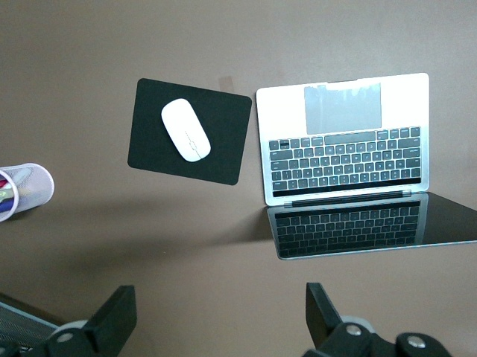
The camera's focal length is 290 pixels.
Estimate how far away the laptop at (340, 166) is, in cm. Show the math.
True size ≈ 30.4 cm
Endpoints: (263, 174), (428, 158)
Size in the image = √((428 - 263)² + (174 - 158)²) = 166 px
Depth = focal length · true size / size in the image = 290 · 30.4 / 166 = 53.1 cm
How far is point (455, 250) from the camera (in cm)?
55.1
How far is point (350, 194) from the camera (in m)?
0.533
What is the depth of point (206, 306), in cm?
57.0
